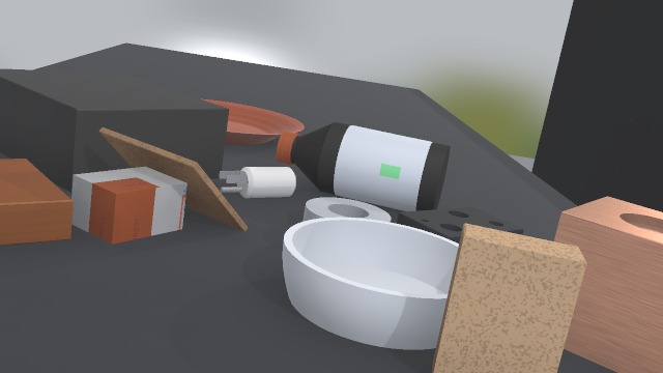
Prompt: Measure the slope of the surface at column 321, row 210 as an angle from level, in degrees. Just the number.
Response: 1

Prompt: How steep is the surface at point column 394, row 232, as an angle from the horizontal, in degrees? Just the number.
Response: 86

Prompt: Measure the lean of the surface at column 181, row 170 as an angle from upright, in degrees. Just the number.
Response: 47

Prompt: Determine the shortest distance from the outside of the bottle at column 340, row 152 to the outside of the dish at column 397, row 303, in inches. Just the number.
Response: 5

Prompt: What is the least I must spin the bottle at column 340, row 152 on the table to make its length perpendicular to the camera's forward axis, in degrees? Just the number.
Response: 15

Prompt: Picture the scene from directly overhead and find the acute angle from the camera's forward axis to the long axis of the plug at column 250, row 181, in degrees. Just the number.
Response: 52

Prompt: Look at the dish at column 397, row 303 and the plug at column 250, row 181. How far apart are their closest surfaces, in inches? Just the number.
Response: 5

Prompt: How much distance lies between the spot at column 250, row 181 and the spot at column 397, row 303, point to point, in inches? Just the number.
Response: 10

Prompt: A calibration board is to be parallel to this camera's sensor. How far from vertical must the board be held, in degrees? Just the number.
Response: 15

